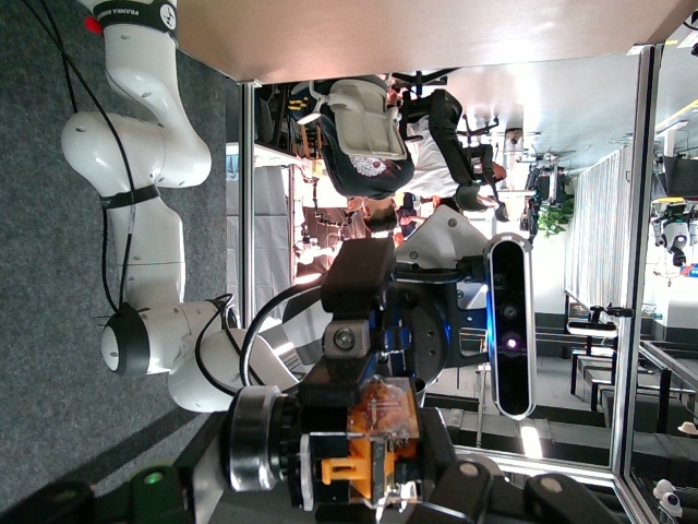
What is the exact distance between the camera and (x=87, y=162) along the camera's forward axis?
608 millimetres

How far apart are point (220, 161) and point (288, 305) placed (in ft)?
4.170

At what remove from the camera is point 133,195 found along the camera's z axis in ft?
2.134

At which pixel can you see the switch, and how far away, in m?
(376, 431), 0.136 m

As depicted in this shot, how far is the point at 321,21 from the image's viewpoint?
995 mm

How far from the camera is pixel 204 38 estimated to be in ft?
3.551

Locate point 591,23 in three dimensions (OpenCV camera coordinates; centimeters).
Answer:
(56.8, -57.8, 99.5)

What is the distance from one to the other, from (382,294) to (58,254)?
94.9 centimetres

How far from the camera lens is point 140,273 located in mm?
651

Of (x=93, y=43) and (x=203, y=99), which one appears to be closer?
(x=93, y=43)

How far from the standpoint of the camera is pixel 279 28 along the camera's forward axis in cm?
103.4

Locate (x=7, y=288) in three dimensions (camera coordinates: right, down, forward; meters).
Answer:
(-0.644, 0.041, 0.780)

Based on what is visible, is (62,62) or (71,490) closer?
(71,490)

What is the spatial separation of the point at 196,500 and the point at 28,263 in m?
0.914

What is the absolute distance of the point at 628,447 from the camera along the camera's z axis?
3.955 ft

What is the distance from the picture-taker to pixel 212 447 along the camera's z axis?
5.24 inches

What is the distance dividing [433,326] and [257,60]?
120.2 centimetres

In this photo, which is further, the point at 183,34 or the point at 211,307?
the point at 183,34
